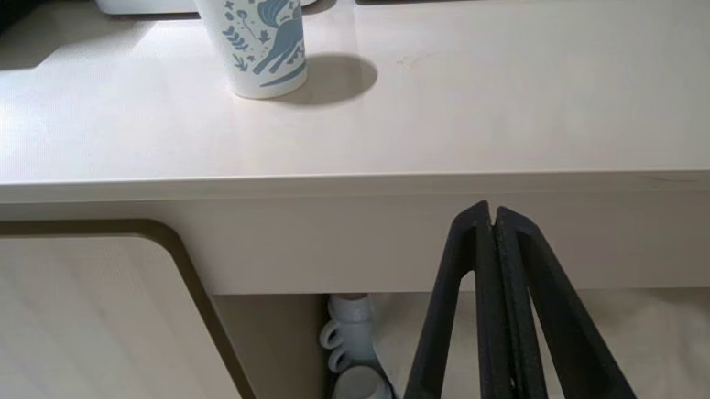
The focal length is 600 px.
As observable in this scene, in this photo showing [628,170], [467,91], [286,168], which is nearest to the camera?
[628,170]

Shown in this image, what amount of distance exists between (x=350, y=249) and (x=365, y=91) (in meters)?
0.11

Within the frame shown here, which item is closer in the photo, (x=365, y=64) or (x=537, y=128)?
(x=537, y=128)

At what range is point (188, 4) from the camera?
0.54m

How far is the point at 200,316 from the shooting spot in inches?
16.81

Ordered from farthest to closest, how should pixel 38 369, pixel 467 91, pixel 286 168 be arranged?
pixel 38 369 > pixel 467 91 > pixel 286 168

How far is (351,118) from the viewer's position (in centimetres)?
38.7

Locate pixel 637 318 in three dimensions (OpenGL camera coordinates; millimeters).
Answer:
(296, -123, -581)

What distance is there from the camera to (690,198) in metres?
0.32

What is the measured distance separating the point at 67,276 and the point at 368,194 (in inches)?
8.48

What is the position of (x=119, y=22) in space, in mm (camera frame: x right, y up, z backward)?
(-195, 149, -553)

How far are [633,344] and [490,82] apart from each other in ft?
1.16

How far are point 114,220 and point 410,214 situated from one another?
0.602 feet

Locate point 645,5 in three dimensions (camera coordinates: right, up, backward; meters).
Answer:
(0.242, 0.163, -0.477)

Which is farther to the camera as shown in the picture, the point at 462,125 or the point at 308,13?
the point at 308,13

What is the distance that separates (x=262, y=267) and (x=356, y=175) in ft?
0.36

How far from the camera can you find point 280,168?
35.3 centimetres

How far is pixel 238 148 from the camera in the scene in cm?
37.6

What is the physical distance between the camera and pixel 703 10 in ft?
1.50

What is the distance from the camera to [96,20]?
0.56 m

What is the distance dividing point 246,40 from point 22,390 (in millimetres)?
348

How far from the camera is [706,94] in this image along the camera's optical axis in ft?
1.19

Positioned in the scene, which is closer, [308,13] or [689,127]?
[689,127]
